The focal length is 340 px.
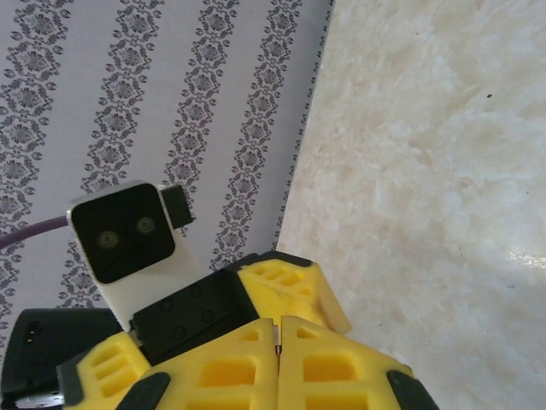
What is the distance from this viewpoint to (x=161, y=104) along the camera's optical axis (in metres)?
0.63

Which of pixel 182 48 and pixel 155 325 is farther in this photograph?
pixel 182 48

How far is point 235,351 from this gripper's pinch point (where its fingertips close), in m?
0.02

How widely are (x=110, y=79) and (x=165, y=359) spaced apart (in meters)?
0.58

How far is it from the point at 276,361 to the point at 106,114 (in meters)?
0.64

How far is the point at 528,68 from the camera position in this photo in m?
0.31

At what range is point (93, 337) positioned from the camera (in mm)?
211

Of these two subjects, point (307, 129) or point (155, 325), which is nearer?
point (155, 325)

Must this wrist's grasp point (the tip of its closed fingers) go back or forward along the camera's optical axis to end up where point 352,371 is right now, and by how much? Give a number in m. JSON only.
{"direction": "back", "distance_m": 0.026}

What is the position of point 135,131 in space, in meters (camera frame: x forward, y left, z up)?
(0.620, 0.256, 0.144)

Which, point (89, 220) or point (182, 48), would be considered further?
point (182, 48)

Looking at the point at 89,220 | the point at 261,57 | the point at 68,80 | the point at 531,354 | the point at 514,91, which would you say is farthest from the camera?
the point at 261,57

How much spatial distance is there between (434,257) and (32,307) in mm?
655

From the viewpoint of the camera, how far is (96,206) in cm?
15.7

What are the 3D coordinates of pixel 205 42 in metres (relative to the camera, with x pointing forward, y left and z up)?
(0.649, 0.132, 0.323)

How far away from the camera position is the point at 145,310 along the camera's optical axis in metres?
0.16

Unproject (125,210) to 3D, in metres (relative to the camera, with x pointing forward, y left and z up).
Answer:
(0.163, 0.072, -0.001)

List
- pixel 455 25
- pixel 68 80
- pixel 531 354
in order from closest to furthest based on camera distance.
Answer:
pixel 531 354 < pixel 455 25 < pixel 68 80

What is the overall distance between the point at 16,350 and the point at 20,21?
0.56 metres

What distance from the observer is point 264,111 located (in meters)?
0.72

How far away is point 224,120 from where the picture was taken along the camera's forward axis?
68.8cm

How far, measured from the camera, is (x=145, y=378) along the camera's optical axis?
62 millimetres

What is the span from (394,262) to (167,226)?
318 millimetres

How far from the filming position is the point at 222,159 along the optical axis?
27.48 inches

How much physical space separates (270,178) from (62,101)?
1.350ft

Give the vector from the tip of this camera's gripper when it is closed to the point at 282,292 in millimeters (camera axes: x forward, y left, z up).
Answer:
(41, -3, 2)

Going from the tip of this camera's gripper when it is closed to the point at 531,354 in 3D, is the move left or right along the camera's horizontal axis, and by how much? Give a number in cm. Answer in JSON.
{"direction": "right", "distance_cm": 21.0}
